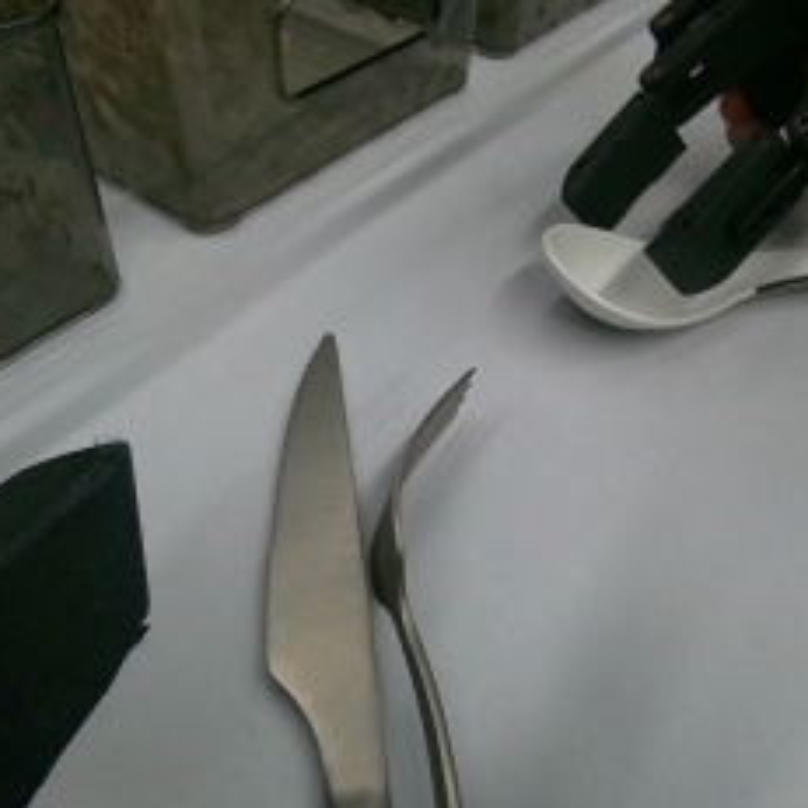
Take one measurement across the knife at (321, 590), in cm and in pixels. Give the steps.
Real size ≈ 1.9 cm
Endpoints: (272, 595), (366, 586)
Apparent size = √((366 − 272)² + (595 − 586)²) = 94 px
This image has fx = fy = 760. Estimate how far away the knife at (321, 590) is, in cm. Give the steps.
Distance = focal length × real size ÷ apparent size = 760 × 1.9 ÷ 94 = 15.4 cm
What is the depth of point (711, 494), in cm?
18.9
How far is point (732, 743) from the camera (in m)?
0.148
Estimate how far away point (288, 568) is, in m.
0.162
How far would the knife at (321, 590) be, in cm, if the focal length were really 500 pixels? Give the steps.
Distance = focal length × real size ÷ apparent size = 500 × 1.9 ÷ 94 = 10.1 cm
